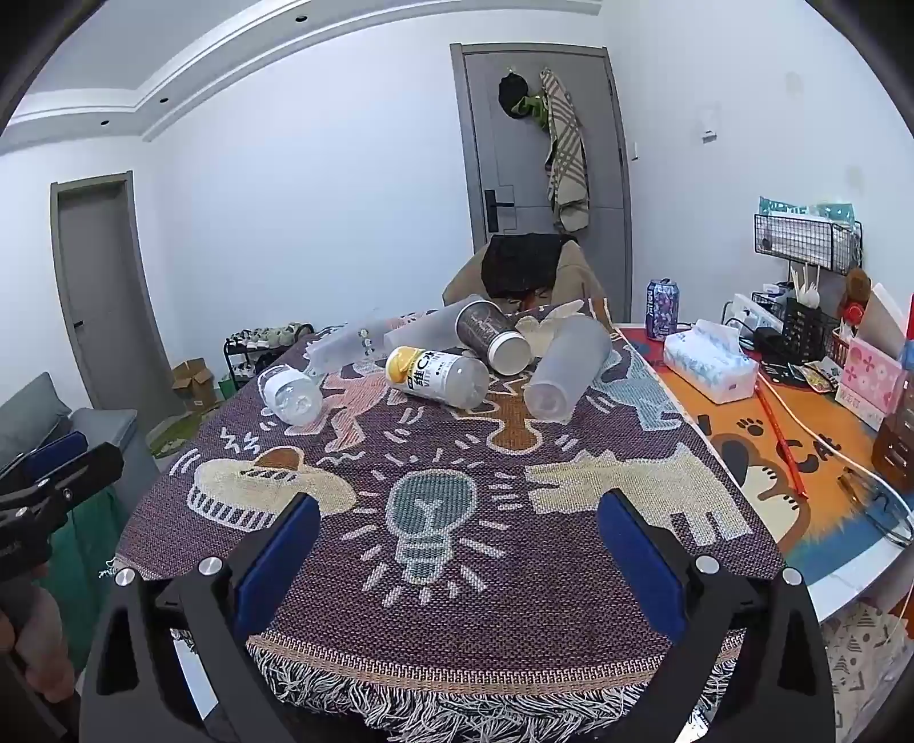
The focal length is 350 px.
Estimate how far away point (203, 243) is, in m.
1.808
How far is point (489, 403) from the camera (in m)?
0.447
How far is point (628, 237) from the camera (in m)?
1.688
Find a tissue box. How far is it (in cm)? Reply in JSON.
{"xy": [706, 354], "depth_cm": 40.1}
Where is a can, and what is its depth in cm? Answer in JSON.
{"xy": [661, 315], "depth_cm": 56.4}
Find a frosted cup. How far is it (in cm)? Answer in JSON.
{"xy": [578, 349], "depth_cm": 41.6}
